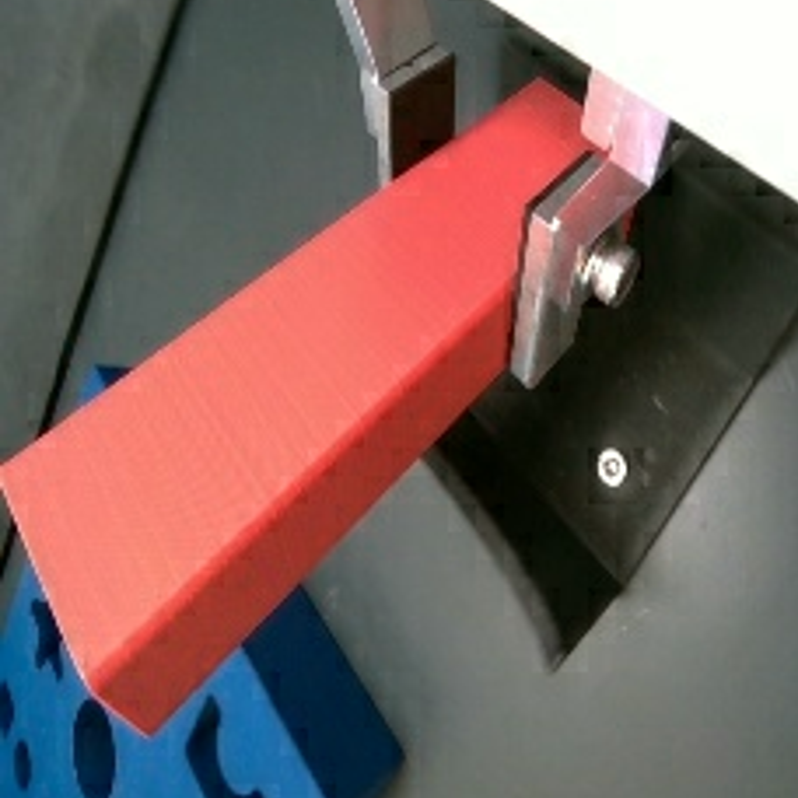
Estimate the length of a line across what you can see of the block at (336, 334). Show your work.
True span ~ 16.3 cm
Edge pixels: (59, 620), (567, 98)
Span in pixels = sqrt((567 - 59)**2 + (620 - 98)**2) = 728 px
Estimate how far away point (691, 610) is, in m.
0.19
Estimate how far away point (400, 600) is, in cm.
25.6
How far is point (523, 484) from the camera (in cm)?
21.0
